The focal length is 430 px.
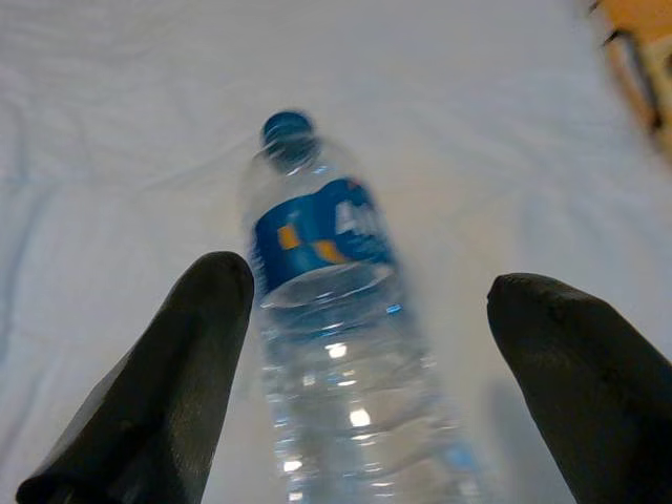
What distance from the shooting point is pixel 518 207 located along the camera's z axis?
8.64 inches

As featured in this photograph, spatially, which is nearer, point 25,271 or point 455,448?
point 455,448

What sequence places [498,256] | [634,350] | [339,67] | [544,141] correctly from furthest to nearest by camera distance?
[339,67] > [544,141] > [498,256] > [634,350]

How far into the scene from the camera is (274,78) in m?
0.326

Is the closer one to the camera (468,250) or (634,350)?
(634,350)

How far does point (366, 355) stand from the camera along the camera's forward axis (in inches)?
6.82

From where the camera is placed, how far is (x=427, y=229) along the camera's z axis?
0.214 m

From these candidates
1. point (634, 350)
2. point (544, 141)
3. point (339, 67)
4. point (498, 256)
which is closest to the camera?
point (634, 350)

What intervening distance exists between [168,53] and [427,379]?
0.351m

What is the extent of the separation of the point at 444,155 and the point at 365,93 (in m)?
0.084

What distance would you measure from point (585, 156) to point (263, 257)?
0.627 ft

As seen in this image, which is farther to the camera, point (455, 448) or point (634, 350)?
point (455, 448)

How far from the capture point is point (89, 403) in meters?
0.061

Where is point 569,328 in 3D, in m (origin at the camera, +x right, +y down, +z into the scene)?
(0.040, 0.013, 0.072)

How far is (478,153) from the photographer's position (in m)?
0.249

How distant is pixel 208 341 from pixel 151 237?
177 mm

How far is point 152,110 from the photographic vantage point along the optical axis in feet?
1.018

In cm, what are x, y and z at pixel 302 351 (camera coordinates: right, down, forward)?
(-1.3, 4.1, 17.5)

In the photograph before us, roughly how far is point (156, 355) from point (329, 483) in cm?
11.2

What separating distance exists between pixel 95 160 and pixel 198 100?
0.085 metres

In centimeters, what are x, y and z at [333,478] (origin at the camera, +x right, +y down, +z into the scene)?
(0.0, 8.1, 15.1)

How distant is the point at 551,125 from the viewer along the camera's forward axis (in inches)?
10.17

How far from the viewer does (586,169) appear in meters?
0.232
